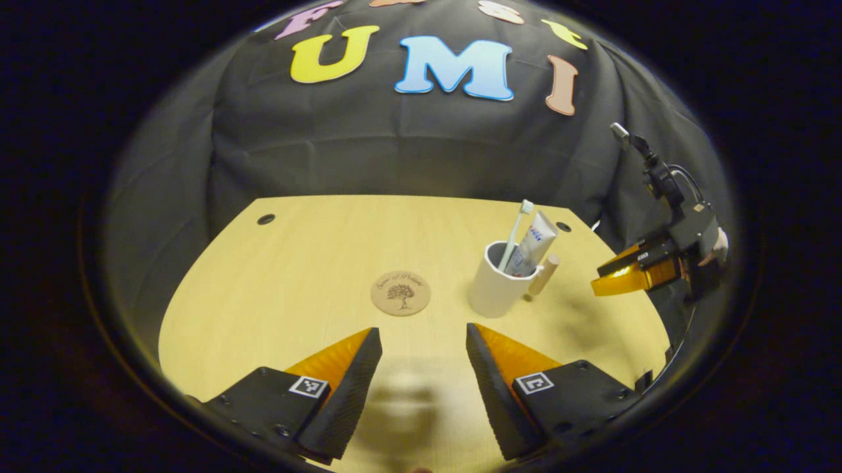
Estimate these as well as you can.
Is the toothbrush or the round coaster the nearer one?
the toothbrush
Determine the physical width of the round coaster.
9.6 cm
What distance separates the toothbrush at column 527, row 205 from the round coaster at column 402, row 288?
23.8 cm
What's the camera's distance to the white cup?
24.8 cm
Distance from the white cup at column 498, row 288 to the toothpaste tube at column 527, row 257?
6.0 cm
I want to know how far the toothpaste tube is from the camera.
22.1 cm
